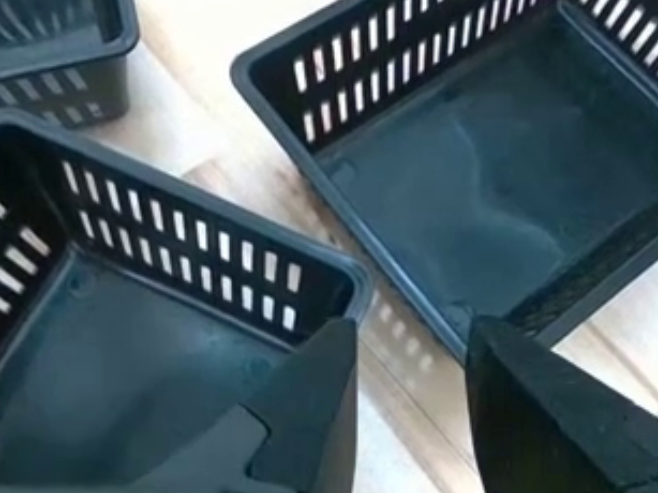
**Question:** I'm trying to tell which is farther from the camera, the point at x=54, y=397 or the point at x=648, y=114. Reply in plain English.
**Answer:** The point at x=648, y=114, it's more distant.

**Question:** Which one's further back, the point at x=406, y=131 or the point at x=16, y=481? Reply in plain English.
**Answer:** the point at x=406, y=131

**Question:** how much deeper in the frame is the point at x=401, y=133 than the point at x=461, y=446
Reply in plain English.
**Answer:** My estimate is 42 mm.

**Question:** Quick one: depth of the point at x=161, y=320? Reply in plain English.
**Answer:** Around 231 mm.

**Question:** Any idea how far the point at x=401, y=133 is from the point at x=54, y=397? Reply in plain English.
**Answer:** My estimate is 150 mm.

